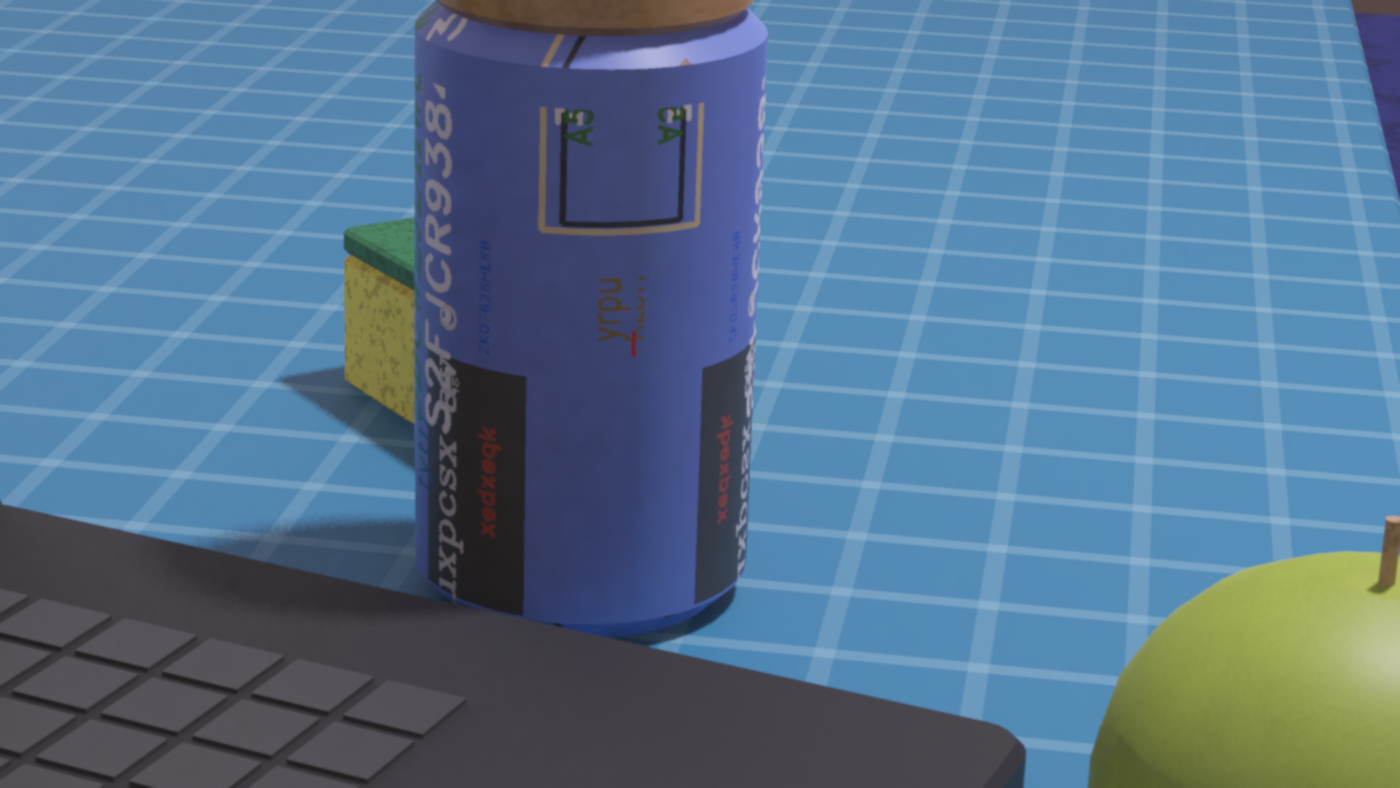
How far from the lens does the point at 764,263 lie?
81.7 centimetres

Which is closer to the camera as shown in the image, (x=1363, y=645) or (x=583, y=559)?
(x=1363, y=645)

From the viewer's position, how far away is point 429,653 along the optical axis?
54.4 cm

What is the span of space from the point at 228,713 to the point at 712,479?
0.11 metres

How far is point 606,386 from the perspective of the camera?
1.825 ft

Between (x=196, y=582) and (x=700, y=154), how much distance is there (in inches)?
5.12

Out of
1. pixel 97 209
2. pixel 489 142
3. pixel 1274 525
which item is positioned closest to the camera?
pixel 489 142

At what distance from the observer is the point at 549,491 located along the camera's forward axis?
0.56m

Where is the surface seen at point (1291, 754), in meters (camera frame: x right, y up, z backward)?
(0.083, -0.050, -0.409)

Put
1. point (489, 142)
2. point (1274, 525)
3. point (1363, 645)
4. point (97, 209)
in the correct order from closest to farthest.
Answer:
point (1363, 645)
point (489, 142)
point (1274, 525)
point (97, 209)

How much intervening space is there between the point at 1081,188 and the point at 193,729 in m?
0.46

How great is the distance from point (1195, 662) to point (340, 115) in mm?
574

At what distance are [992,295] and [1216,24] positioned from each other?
14.33 inches

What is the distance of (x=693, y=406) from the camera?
0.57 meters

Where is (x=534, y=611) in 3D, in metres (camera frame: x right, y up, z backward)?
(-0.032, -0.043, -0.573)

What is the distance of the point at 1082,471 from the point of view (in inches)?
26.59

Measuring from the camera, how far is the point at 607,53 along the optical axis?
536mm

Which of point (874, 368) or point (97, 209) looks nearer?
point (874, 368)

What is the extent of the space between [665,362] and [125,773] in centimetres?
13.1

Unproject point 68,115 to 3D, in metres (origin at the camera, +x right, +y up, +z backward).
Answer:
(-0.203, 0.090, -0.941)

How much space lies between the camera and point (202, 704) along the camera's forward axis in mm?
519

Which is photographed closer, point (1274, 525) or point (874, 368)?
point (1274, 525)

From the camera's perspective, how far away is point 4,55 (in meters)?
1.01
